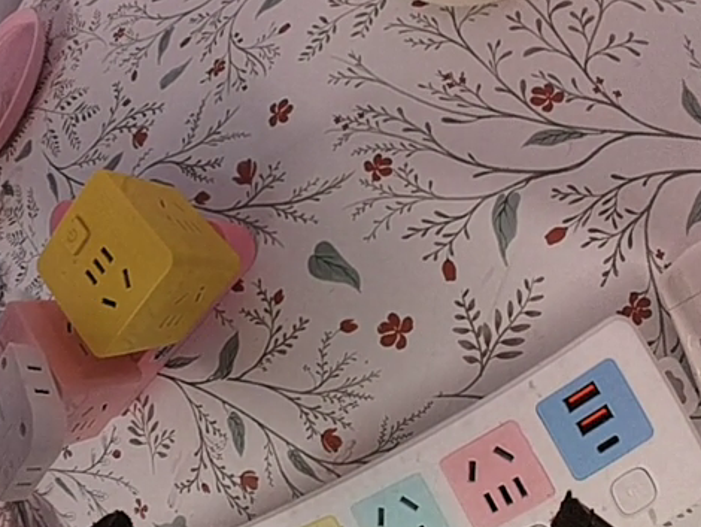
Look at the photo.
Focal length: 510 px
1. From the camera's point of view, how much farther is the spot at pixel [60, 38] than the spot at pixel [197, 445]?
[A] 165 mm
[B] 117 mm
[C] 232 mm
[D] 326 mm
[A]
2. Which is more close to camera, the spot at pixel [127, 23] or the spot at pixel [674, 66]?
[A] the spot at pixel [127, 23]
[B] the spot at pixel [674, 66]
[B]
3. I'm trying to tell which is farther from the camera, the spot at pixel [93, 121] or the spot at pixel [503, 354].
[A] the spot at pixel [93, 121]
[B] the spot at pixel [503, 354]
[A]
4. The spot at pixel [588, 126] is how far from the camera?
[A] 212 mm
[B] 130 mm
[A]
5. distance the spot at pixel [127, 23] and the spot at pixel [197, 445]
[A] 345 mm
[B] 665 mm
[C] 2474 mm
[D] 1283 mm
[A]
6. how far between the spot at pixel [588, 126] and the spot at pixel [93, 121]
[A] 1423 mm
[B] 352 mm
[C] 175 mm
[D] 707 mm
[B]
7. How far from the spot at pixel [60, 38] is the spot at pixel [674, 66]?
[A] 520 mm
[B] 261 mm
[A]
